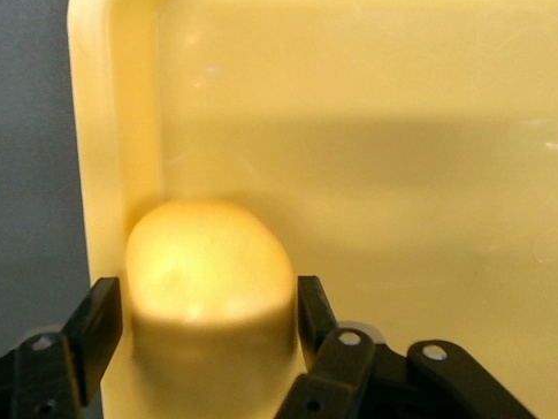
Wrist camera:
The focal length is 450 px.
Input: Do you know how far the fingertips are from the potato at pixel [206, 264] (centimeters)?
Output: 3.8 centimeters
